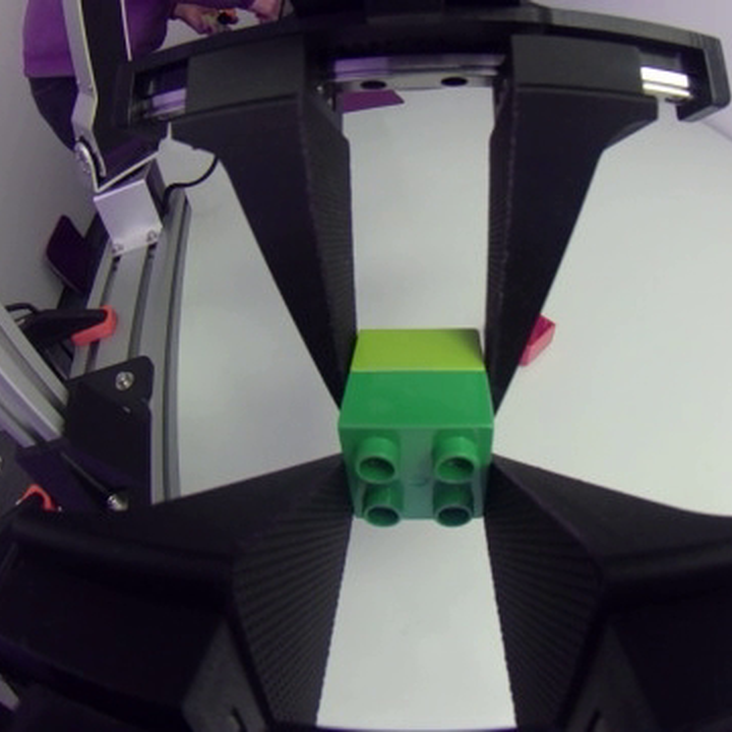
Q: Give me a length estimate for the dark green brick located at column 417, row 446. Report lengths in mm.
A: Maybe 47 millimeters.
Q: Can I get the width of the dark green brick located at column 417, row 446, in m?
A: 0.031 meters, roughly.
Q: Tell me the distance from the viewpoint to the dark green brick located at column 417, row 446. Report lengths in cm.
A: Roughly 9.2 centimeters from the viewpoint.
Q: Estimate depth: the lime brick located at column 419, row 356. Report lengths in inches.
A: 4.3 inches from the camera.
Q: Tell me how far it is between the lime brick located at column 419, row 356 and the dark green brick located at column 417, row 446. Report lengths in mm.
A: Estimated: 25 millimeters.
